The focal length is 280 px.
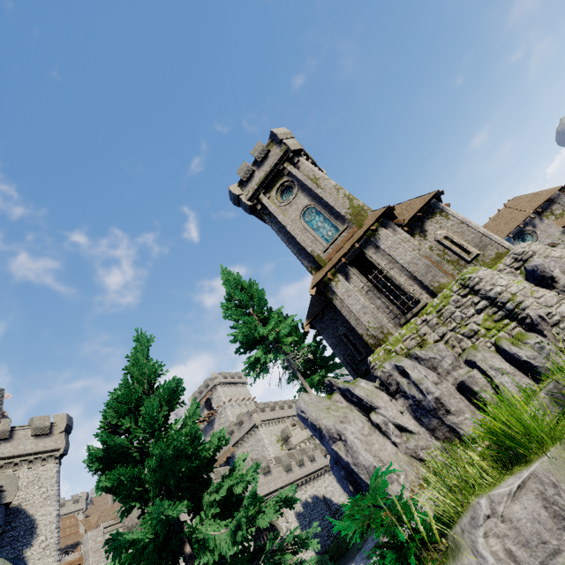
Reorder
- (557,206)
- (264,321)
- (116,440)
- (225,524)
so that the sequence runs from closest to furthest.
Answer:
(225,524), (116,440), (264,321), (557,206)

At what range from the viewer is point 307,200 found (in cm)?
2166

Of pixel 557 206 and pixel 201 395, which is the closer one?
pixel 557 206

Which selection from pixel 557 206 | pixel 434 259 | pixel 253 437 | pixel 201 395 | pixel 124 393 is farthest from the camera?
pixel 201 395

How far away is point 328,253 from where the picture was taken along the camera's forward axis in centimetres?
1922

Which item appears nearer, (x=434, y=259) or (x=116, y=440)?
(x=116, y=440)

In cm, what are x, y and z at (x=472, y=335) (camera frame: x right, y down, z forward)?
(840, 232, 1247)

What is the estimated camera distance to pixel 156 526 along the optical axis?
5.73 m

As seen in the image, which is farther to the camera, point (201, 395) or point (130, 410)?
point (201, 395)

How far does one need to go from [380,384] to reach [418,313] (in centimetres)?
423

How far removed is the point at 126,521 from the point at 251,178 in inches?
1161

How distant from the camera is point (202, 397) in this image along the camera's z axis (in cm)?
6906

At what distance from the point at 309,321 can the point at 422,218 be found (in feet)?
35.1

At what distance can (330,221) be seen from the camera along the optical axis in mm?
19859

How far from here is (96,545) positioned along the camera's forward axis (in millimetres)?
19906

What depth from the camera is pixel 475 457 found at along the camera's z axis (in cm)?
409

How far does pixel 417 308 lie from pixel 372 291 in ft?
8.72

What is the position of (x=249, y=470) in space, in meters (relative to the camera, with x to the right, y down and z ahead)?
(-0.97, 5.50, 8.28)

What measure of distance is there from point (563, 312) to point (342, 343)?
11984 mm

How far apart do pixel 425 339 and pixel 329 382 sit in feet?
18.3

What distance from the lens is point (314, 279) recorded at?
19188 millimetres

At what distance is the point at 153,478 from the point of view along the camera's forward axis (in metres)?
6.98

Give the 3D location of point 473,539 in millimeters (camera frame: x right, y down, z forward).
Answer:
(2018, 2717, 2982)
